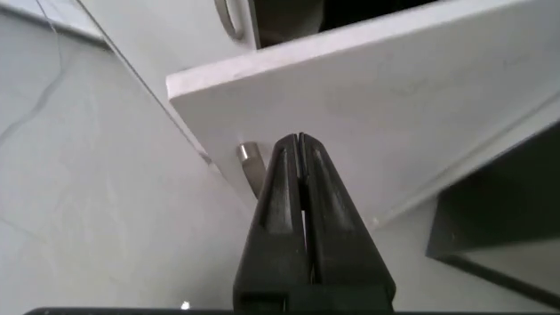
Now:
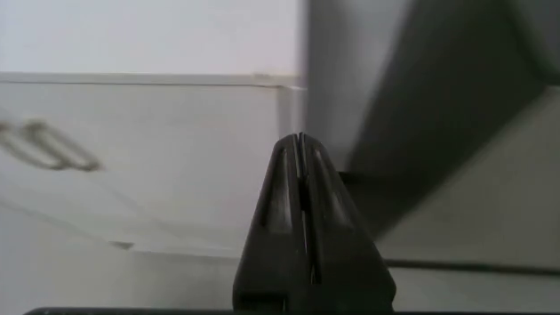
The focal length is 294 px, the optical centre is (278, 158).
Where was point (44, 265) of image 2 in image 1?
[135, 155]
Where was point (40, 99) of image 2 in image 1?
out of view
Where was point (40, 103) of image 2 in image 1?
out of view
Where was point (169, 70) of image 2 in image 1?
out of view
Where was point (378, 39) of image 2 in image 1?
out of view
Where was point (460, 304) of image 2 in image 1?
out of view
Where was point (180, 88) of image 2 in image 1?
out of view
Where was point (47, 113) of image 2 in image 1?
out of view
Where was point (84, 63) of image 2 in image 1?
out of view
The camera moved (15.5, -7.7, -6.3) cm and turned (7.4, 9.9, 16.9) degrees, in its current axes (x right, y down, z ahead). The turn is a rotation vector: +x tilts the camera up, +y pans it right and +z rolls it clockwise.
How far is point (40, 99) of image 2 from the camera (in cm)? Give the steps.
In image 1: out of view, so can't triangulate
Depth by eye ~ 28.2 cm
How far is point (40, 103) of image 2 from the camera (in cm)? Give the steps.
In image 1: out of view, so can't triangulate
Depth by eye ~ 28.8 cm
